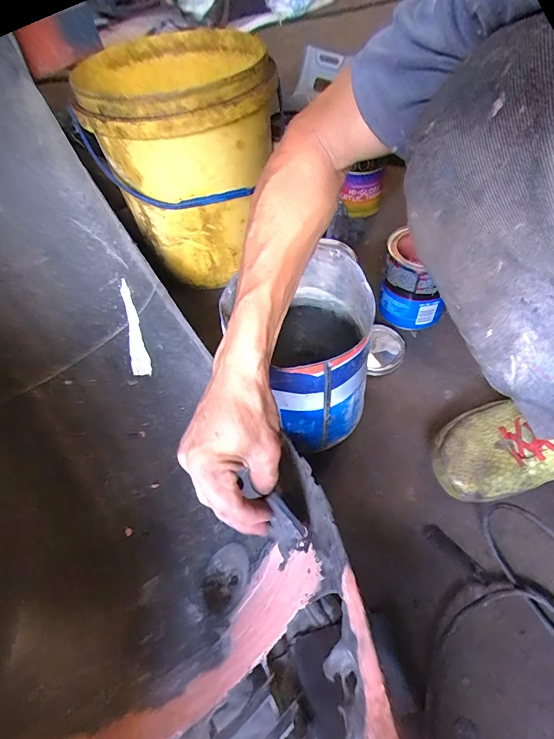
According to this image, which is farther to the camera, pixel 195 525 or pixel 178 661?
pixel 195 525

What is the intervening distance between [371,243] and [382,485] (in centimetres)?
48.1

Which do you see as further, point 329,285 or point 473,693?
point 329,285

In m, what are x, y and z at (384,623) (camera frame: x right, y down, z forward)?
(0.108, 0.254, 0.396)

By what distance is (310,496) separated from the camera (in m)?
0.326

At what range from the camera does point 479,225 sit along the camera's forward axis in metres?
0.188

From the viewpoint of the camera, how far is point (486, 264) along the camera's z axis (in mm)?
204

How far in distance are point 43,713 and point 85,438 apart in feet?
0.938

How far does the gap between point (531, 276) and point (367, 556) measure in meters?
0.340

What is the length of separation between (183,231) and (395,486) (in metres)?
0.468

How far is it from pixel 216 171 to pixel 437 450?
0.464 meters

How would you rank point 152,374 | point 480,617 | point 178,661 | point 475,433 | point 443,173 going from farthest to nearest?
point 152,374 > point 475,433 > point 480,617 > point 178,661 > point 443,173

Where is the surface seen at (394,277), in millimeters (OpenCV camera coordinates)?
(165, -130, 560)

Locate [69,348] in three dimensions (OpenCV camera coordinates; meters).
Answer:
(-0.302, -0.030, 0.578)

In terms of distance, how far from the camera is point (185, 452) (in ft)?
0.931

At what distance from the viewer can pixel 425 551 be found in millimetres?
430

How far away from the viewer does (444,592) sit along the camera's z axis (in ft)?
1.340

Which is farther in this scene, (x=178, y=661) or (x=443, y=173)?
(x=178, y=661)

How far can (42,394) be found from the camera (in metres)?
0.546

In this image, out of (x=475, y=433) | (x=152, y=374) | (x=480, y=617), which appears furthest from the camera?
(x=152, y=374)

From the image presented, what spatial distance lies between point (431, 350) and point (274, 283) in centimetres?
35.9

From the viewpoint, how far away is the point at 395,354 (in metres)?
0.592

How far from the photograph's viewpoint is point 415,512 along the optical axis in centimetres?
45.7
